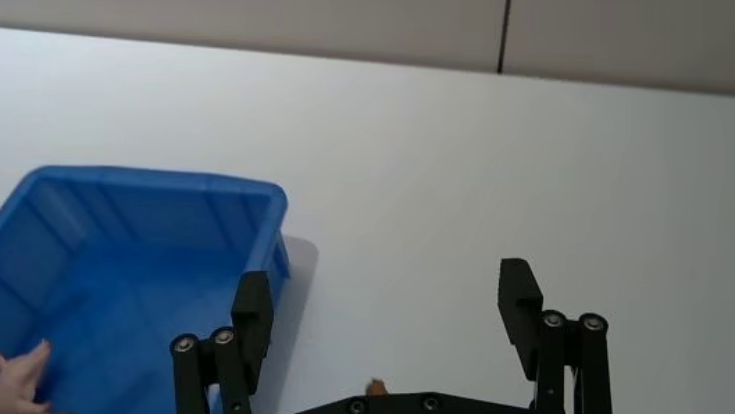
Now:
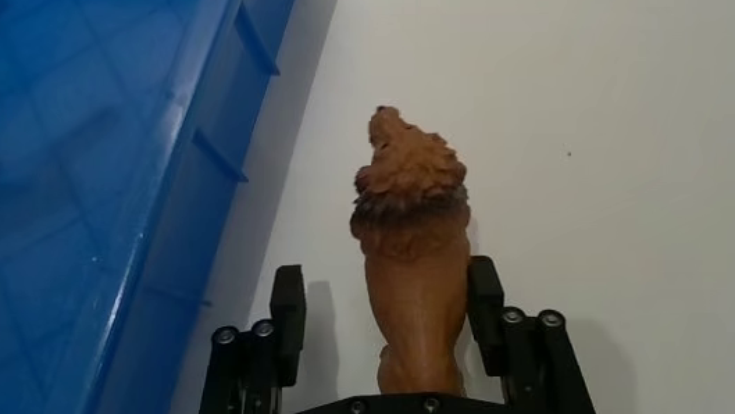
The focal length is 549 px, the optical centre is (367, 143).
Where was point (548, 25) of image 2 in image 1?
[446, 301]
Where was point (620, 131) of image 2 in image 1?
[495, 374]
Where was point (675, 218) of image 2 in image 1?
out of view
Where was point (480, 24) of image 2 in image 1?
[403, 301]
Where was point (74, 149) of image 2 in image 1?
[129, 404]
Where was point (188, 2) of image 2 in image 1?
[210, 292]
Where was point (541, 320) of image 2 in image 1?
on the gripper
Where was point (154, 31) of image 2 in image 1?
[187, 314]
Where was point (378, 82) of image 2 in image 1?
[337, 346]
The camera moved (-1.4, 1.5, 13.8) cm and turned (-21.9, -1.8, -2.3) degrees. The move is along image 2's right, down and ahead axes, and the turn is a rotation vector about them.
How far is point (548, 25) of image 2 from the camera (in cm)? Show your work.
Match in image 1: (446, 301)
Lens distortion: small
Without the rotation = (446, 301) rotated by (21.9, 1.8, 2.3) degrees = (459, 90)
Shift in x = 459 - 548 = -89 px
Pixels from centre = 459 - 367 = 92 px
Depth = (focal length * move right - pixels from centre * move ahead) / shift = (549 * (-1.4) - 92 * 13.8) / (-89) = (-768.6 - 1269.6) / (-89) = -2038.2 / (-89) = 22.9 cm
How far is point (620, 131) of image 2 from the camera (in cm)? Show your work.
Match in image 1: (495, 374)
Lens distortion: small
Without the rotation = (495, 374) rotated by (21.9, 1.8, 2.3) degrees = (498, 157)
Shift in x = 498 - 620 = -122 px
Pixels from centre = 498 - 367 = 131 px
Depth = (focal length * move right - pixels from centre * move ahead) / shift = (549 * (-1.4) - 131 * 13.8) / (-122) = (-768.6 - 1807.8) / (-122) = -2576.4 / (-122) = 21.1 cm
